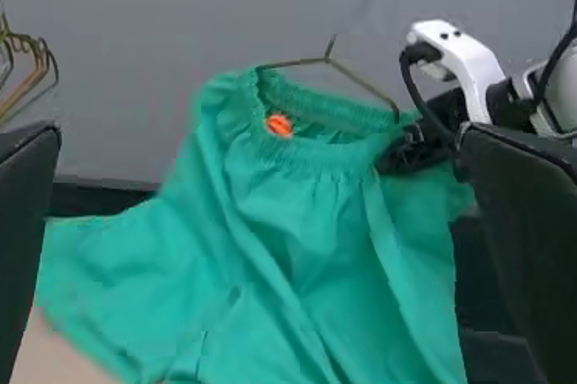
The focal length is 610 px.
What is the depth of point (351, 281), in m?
0.483
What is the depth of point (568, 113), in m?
0.393
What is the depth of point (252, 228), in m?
0.513
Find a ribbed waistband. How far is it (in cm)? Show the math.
Position in the image: (268, 93)
Edge pixels: (244, 106), (381, 151)
Span in the image = √((381 - 244)² + (151 - 106)²) = 144 px
Physical span ≈ 11.9 cm
Depth = focal length · physical span / span in the image = 610 · 11.9 / 144 = 50.4 cm
